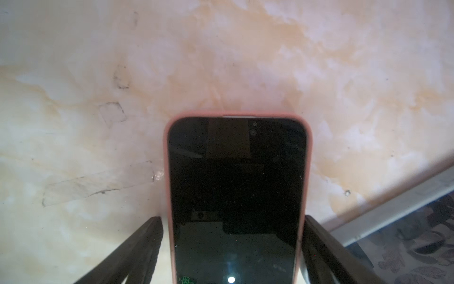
Prompt: The gripper needs to line up with the pink phone case at column 166, row 157; what side-to-side move does that take (centimetres)? A rough figure will do. Write numbers in words.
Response: Left three centimetres.

